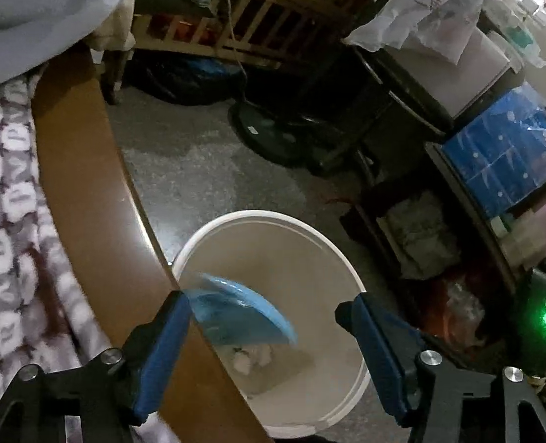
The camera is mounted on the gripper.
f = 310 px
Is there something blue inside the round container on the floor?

Yes, there is.

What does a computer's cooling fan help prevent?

Overheating.

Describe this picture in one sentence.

A gripper is held above a round, pale bin containing a blurry blue item and some whitish scraps, next to a brown wooden edge with patterned fabric beside it.

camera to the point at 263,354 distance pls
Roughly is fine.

approximately 471 millimetres

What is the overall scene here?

This is a cluttered indoor space with a dark grey floor, seen from above past the dark jaws of a gripper. A pale round bin stands beside a brown wooden edge and patterned fabric. Dark furniture, plastic bags and other household items fill the right side and the background.

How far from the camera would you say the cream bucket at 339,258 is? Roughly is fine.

approximately 399 millimetres

